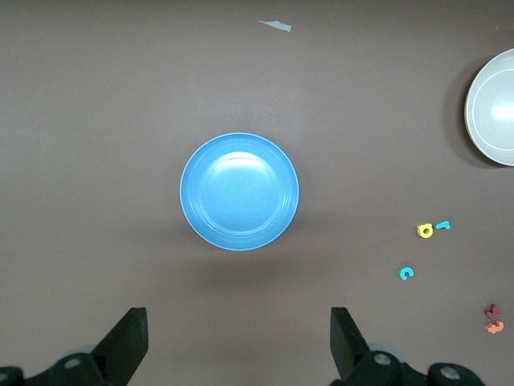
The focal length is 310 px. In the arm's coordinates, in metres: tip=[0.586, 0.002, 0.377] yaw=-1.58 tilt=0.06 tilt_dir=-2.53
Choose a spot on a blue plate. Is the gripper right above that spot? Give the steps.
Blue plate: pixel (239, 190)
Going straight down, the gripper lands at: (246, 203)
Error right in the picture ≈ -0.011 m
Error up in the picture ≈ 0.022 m
Picture right, in the arm's axes = (cos(yaw), sin(yaw)) = (cos(-1.58), sin(-1.58)) = (-0.009, -1.000)
Picture up, in the arm's axes = (-sin(yaw), cos(yaw)) = (1.000, -0.009)
Move = error right * picture right + error up * picture up = -0.011 * (-0.009, -1.000) + 0.022 * (1.000, -0.009) = (0.022, 0.011) m
New position = tip + move = (0.586, 0.002) + (0.022, 0.011) = (0.608, 0.013) m
Length of the move = sqrt(0.022^2 + 0.011^2) = 0.025 m
Lined up (within 0.02 m)? 0.025 >= 0.02, so no
